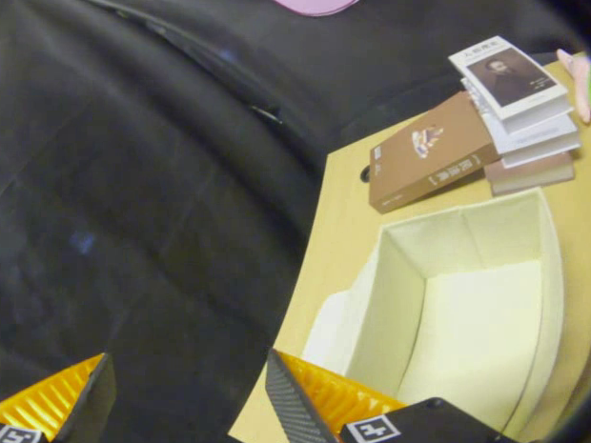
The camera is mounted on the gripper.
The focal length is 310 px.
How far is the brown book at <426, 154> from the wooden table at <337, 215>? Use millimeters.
291 millimeters.
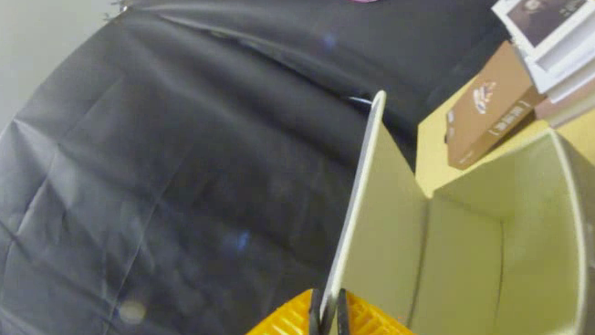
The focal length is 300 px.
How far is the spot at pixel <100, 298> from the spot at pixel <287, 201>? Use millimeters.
591 millimeters.
